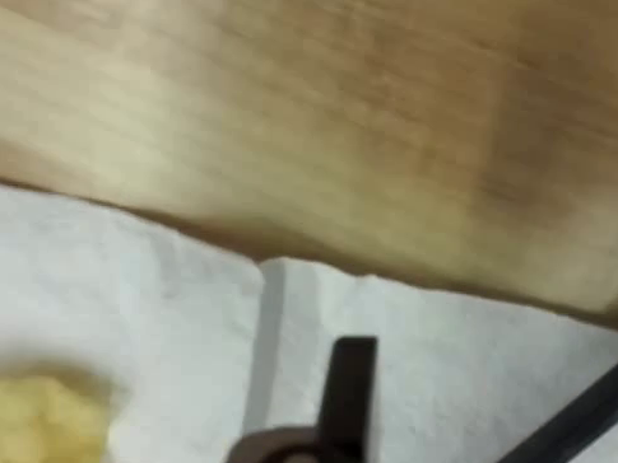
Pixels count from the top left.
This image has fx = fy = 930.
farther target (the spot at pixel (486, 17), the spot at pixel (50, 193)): the spot at pixel (50, 193)
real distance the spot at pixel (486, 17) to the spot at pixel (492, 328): 6 cm
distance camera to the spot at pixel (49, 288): 22 cm
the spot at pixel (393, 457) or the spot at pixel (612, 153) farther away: the spot at pixel (393, 457)
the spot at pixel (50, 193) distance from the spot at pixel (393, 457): 9 cm
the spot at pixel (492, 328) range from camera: 20 cm
